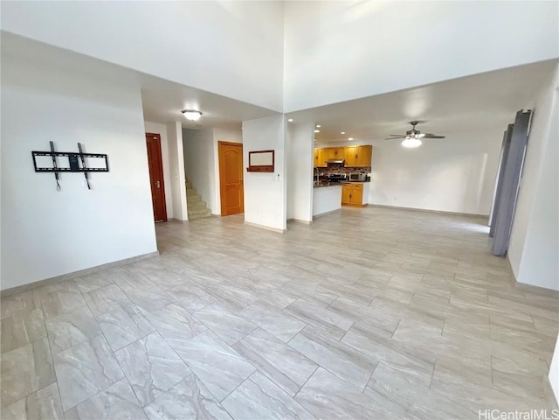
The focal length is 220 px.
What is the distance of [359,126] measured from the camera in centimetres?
617

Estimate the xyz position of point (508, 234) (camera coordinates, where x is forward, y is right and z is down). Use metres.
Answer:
(3.82, 4.00, 0.42)

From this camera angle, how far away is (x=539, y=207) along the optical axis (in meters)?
2.65

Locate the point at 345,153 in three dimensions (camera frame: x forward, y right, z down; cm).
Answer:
(925, 279, -238)

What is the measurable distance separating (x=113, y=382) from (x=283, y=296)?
64.3 inches

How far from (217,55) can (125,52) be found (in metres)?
1.31

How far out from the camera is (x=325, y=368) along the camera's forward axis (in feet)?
5.46

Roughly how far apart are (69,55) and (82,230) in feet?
6.96

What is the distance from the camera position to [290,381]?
1556 mm

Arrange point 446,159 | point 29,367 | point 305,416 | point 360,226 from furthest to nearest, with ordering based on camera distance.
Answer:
1. point 446,159
2. point 360,226
3. point 29,367
4. point 305,416

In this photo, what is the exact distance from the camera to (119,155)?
329 cm

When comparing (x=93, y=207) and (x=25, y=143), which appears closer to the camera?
(x=25, y=143)

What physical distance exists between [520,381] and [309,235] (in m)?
3.66

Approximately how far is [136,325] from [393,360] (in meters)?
2.33

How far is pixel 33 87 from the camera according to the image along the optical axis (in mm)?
2590

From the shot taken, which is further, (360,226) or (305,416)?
(360,226)

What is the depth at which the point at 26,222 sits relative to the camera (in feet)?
8.68

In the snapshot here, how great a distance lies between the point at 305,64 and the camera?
13.9 ft

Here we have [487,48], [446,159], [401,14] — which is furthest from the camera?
[446,159]

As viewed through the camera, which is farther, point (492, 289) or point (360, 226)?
point (360, 226)

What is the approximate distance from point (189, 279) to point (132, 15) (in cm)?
329

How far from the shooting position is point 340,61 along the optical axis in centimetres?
375

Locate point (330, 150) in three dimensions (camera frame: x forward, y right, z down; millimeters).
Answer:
(9641, 2250, -2596)
